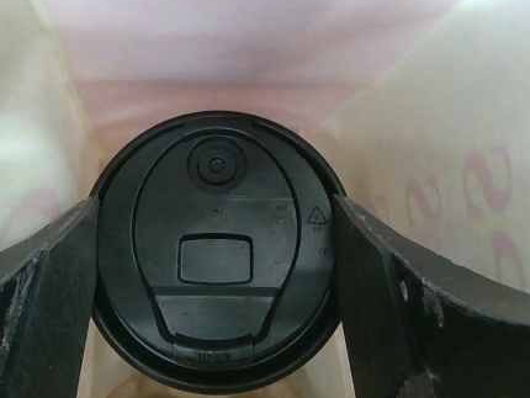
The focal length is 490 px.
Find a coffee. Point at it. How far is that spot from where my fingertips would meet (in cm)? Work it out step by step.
Where the fingertips would meet: pixel (218, 211), depth: about 14.9 cm
Coffee: pixel (215, 254), depth: about 14.1 cm
Ahead = object depth - fingertip depth = 14.1 - 14.9 = -0.8 cm
Right of the fingertips: about -0.1 cm
Down from the fingertips: about 1.2 cm
Distance = sqrt(ahead^2 + right^2 + down^2) = sqrt((-0.8)^2 + (-0.1)^2 + 1.2^2) = 1.4 cm
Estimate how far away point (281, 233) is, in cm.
14.1
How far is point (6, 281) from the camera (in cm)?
8.4
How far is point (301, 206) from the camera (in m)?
0.14
